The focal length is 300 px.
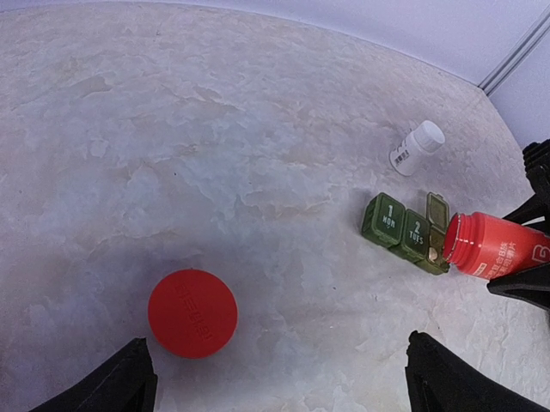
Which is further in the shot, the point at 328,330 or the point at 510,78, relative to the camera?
the point at 510,78

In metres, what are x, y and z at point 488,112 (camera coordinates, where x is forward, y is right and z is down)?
(0.527, 0.463, -0.206)

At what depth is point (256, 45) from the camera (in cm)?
33.6

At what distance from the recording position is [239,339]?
17.5 centimetres

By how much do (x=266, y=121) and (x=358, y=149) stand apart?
0.097 metres

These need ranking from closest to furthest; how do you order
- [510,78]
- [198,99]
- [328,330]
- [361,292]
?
[328,330] < [361,292] < [198,99] < [510,78]

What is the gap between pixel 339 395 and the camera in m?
0.174

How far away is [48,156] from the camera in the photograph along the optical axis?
0.611 ft

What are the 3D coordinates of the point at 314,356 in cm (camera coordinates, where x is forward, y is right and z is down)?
(18.3, 2.6, 9.9)

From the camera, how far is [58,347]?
134mm

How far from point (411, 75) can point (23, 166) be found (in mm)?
537

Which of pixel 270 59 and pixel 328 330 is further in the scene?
pixel 270 59

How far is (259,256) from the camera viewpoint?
0.207m

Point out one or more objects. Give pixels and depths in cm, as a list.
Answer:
- small white bottle [418,148]: 27.0 cm
- red-orange bottle [495,247]: 18.5 cm
- containers [397,227]: 23.0 cm

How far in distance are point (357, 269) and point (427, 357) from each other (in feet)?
0.492

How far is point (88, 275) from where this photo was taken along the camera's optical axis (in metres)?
0.161

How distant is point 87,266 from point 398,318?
0.228 m

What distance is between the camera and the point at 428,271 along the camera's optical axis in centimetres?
24.2
